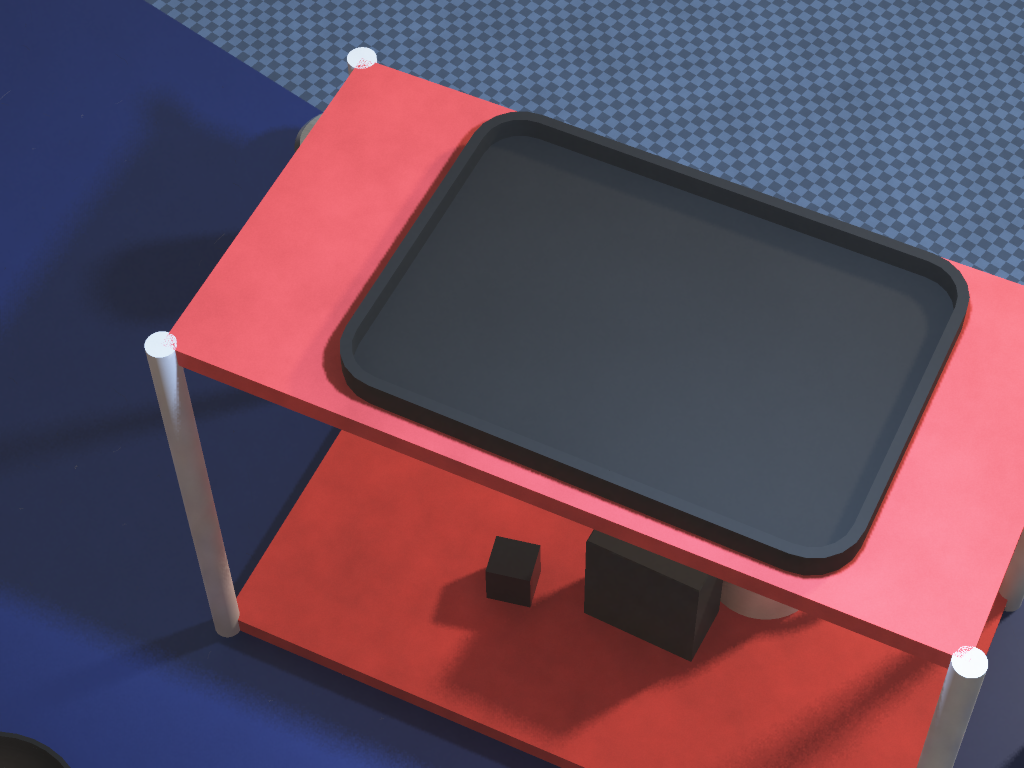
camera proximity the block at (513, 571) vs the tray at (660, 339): the tray
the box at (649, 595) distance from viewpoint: 1.34 metres
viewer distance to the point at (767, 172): 2.80 metres
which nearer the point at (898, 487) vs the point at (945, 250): the point at (898, 487)
